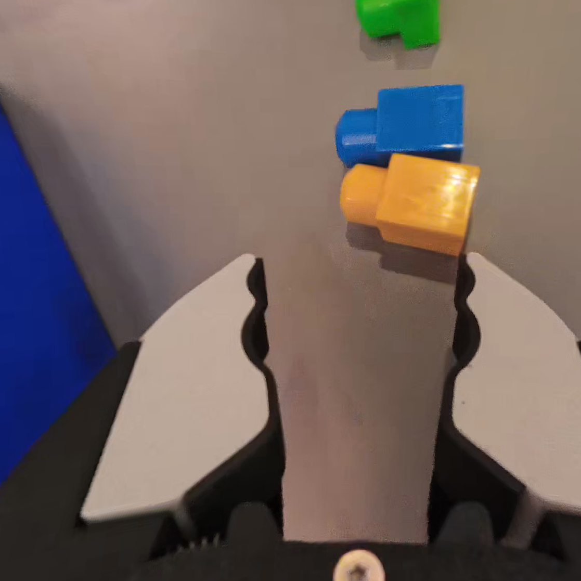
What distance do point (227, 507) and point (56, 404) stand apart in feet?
0.407

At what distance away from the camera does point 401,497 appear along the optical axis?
0.582 ft

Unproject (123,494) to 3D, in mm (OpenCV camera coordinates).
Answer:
(-23, 30, 67)

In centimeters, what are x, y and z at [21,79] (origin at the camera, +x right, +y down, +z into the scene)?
(-16.2, -13.2, 29.8)

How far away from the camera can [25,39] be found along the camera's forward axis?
0.997 feet

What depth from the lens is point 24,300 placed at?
19.3 centimetres

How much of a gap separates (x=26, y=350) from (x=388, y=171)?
155mm

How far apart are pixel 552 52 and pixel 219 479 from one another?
0.790 ft

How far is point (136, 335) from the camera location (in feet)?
0.775

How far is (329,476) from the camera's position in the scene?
0.189m

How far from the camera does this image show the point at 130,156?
0.854 ft

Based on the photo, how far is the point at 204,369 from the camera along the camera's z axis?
87mm

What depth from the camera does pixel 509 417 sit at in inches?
2.64

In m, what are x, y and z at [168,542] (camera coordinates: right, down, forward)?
(-0.016, 0.036, 0.064)

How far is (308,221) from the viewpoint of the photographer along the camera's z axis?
21.7cm
